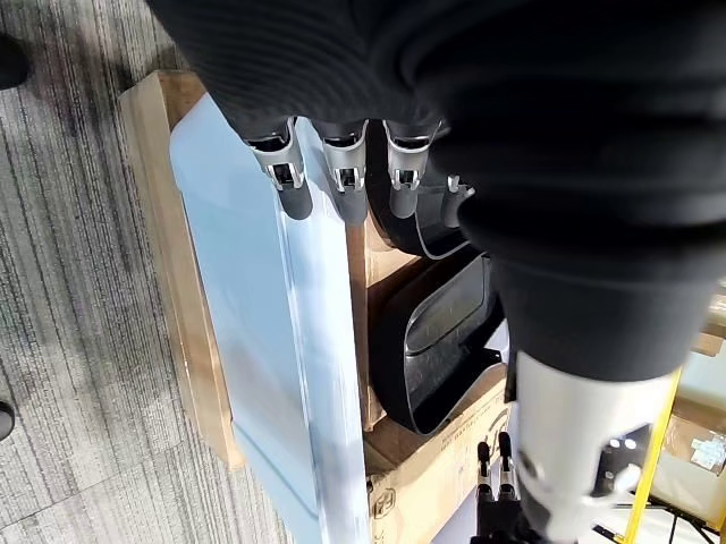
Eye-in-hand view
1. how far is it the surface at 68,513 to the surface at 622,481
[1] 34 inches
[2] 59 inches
[1] 34 inches
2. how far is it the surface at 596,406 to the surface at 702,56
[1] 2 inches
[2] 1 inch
[1] 2 inches
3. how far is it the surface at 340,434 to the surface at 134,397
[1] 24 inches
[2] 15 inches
[1] 24 inches
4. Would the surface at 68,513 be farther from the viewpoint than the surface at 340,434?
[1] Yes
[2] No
[1] Yes
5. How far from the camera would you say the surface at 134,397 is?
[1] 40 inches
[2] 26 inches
[2] 26 inches
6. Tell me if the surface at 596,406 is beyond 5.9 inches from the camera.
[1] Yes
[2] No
[2] No
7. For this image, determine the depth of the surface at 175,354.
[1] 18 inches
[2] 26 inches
[2] 26 inches
